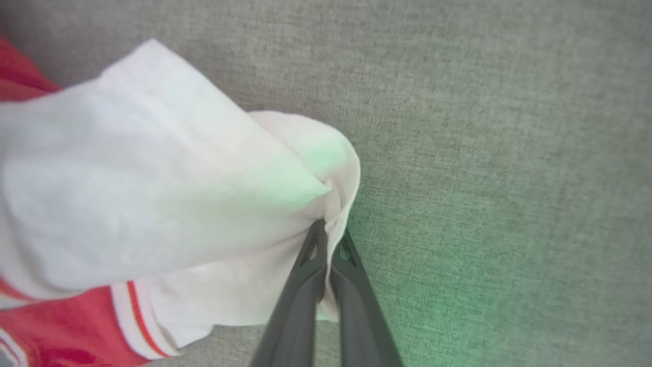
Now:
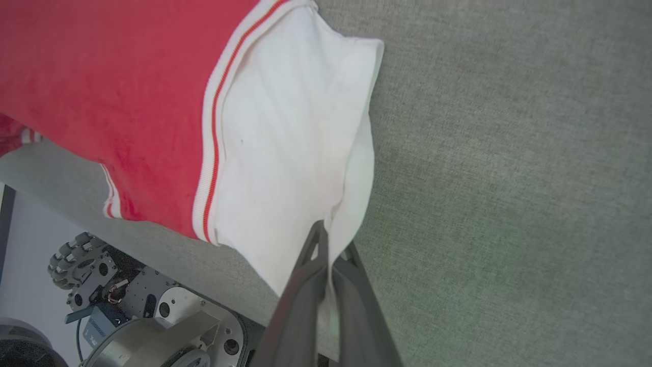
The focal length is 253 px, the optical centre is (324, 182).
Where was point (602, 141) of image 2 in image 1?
out of view
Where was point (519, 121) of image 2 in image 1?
out of view
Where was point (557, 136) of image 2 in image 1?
out of view
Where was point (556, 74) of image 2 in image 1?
out of view
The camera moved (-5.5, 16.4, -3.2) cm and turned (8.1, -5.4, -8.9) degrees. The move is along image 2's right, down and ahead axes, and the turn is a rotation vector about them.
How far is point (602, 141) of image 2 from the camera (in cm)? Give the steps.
Same point in image 1: out of view, so can't triangulate
Depth ~ 10.5 cm
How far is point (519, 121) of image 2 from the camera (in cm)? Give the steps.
Same point in image 1: out of view, so can't triangulate
Depth ~ 11.3 cm
